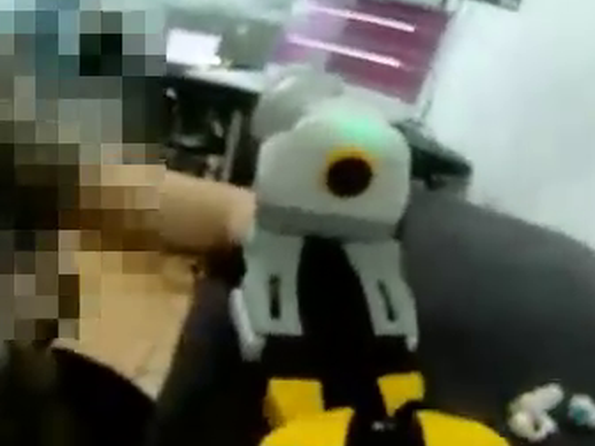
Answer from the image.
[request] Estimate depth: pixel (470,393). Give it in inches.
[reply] Maybe 7.5in.
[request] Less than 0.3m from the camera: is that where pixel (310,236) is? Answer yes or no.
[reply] Yes
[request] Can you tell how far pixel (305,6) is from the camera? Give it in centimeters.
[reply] Its depth is about 77.4cm.
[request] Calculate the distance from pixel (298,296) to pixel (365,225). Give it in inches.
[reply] approx 2.0in
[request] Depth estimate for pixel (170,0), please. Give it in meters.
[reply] Roughly 2.191m.
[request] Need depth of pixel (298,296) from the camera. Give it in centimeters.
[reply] 17.4cm from the camera.
